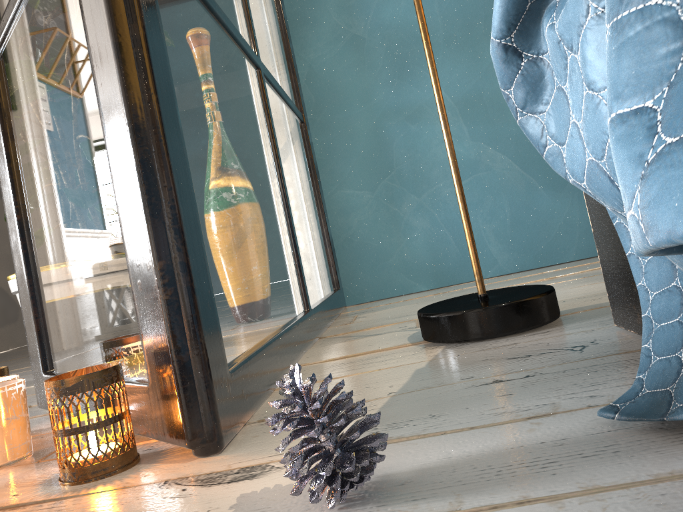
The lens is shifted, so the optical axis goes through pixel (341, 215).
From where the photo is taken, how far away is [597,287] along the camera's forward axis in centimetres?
121

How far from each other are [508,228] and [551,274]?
0.29 metres

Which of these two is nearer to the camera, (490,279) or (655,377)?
(655,377)

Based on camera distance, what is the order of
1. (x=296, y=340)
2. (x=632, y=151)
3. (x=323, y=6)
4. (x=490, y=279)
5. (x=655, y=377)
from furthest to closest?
(x=323, y=6), (x=490, y=279), (x=296, y=340), (x=655, y=377), (x=632, y=151)

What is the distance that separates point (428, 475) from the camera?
0.43 meters

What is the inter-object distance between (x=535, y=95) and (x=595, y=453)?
26 cm

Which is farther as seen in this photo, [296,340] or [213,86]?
[296,340]

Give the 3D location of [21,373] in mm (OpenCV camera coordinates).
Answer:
(-1086, 537, 2004)

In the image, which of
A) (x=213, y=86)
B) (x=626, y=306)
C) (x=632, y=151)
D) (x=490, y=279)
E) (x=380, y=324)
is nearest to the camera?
(x=632, y=151)

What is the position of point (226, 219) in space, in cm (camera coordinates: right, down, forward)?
(-16, 1, 83)

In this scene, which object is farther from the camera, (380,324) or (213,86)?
(380,324)

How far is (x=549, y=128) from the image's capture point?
44 centimetres

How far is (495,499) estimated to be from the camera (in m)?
0.38

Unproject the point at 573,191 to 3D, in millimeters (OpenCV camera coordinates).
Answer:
(751, -80, 1911)

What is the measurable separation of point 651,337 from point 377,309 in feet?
4.04

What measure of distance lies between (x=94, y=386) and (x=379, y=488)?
1.08 ft

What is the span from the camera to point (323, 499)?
43cm

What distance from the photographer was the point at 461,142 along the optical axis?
1.95 m

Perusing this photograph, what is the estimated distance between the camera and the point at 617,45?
20 centimetres

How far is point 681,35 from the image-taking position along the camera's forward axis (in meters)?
0.18

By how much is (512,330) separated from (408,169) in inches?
44.5

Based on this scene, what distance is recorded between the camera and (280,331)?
99 cm

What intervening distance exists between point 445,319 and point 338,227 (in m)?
1.08
